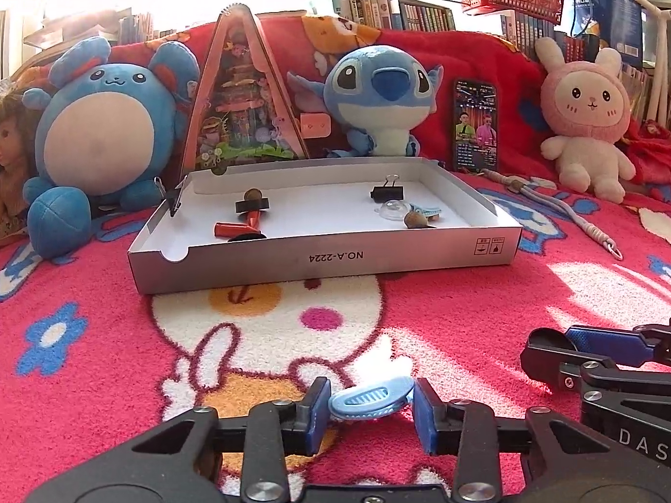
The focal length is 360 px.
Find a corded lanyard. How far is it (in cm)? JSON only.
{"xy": [569, 211], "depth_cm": 38.5}
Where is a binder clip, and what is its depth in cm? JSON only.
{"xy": [174, 194], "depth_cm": 30.1}
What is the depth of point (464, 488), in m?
0.061
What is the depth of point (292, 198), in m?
0.384
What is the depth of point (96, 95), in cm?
27.1
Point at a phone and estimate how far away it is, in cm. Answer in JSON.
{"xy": [475, 123], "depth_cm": 51.4}
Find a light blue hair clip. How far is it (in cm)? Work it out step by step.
Position in the image: (370, 405)
Endpoints: (367, 383), (377, 418)
Span in pixels = √((377 − 367)² + (418 − 383)²) = 36 px
Real span ≈ 1.5 cm
Distance from the camera = focal length × real span ÷ span in pixels = 360 × 1.5 ÷ 36 = 15.0 cm
